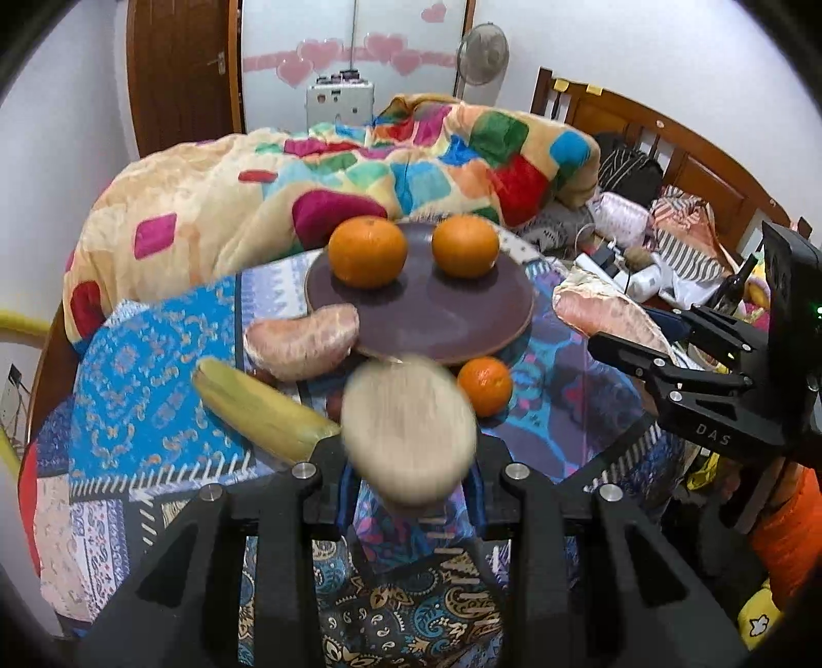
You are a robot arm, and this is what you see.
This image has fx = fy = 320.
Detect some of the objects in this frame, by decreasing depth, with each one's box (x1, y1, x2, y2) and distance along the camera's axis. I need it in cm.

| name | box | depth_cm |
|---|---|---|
| black bag | [594, 132, 663, 210] | 80.3 |
| colorful patterned blanket | [63, 96, 599, 351] | 40.7 |
| large orange fruit | [432, 215, 499, 279] | 26.2 |
| dark brown plate | [305, 222, 533, 365] | 25.7 |
| large orange fruit | [328, 216, 407, 289] | 24.0 |
| large orange fruit | [457, 357, 513, 418] | 18.5 |
| yellow green banana | [192, 357, 340, 463] | 15.0 |

